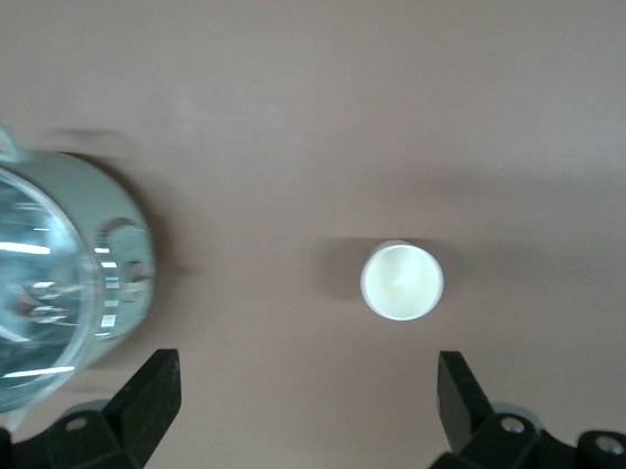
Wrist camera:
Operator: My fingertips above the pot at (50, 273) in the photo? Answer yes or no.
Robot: no
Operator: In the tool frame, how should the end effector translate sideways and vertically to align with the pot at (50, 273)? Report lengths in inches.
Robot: 11.8 in left, then 1.4 in down
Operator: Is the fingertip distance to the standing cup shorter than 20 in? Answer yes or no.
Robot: yes
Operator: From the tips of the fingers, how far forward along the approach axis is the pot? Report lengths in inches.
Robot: 12.0 in
